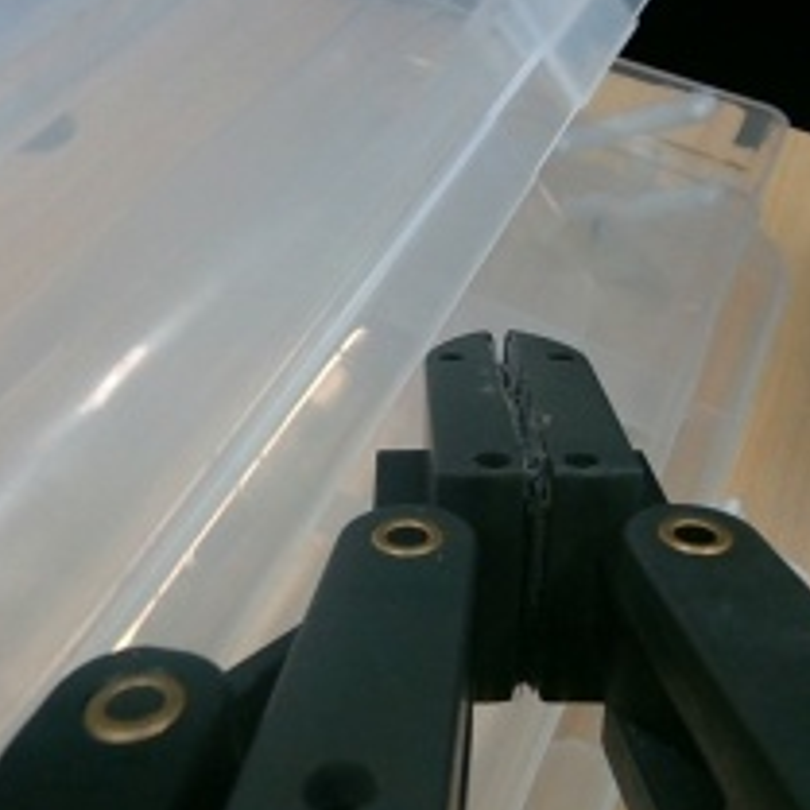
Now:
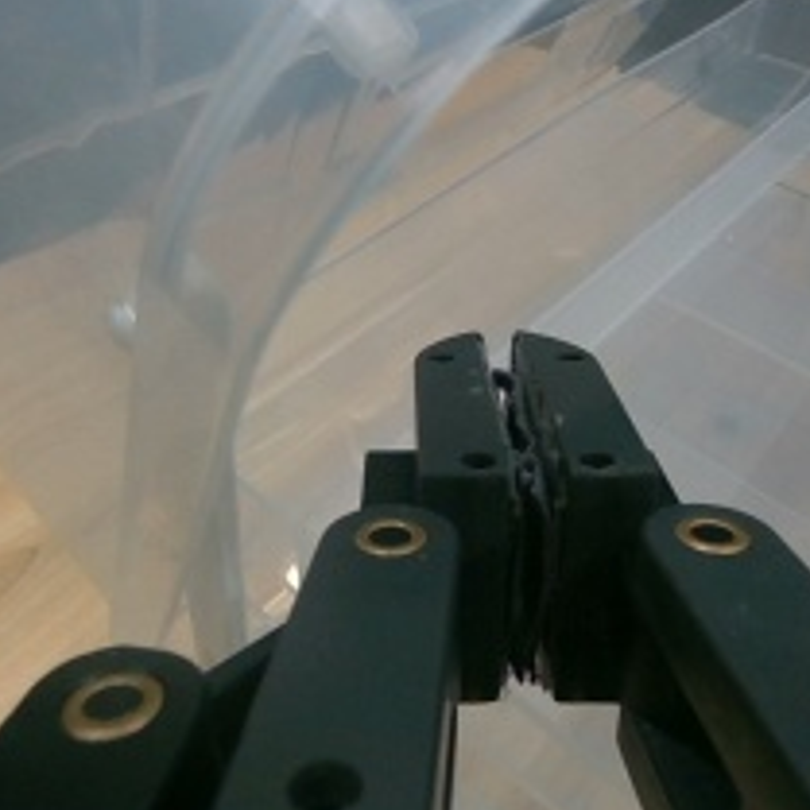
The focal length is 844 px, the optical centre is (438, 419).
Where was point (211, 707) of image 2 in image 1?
on the gripper
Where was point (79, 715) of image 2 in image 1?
on the gripper
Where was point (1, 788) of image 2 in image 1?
on the gripper
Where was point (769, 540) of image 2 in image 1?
on the gripper
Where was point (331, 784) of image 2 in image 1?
on the gripper
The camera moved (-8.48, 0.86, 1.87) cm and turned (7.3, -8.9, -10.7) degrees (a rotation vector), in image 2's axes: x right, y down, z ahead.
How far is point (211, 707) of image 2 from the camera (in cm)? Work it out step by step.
In image 1: it moves with the camera, so can't triangulate
Depth ≈ 6.3 cm
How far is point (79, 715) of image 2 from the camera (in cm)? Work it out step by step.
In image 1: it moves with the camera, so can't triangulate
Depth ≈ 6.0 cm
